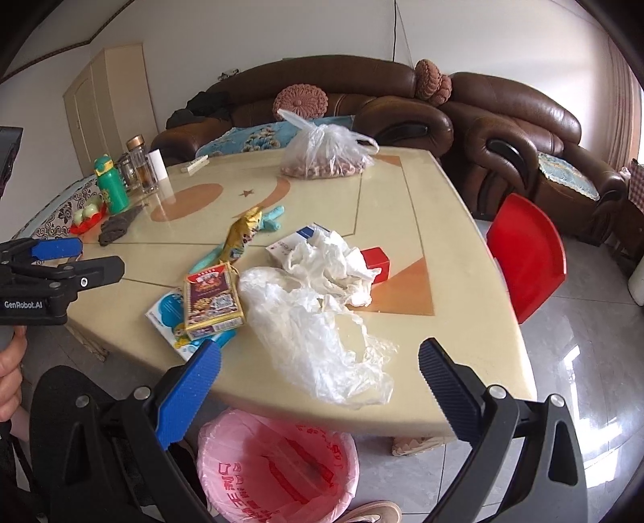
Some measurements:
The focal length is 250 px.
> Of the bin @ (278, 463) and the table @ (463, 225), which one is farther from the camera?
The bin.
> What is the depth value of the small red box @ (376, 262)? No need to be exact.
27 cm.
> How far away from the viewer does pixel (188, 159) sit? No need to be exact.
131 cm.
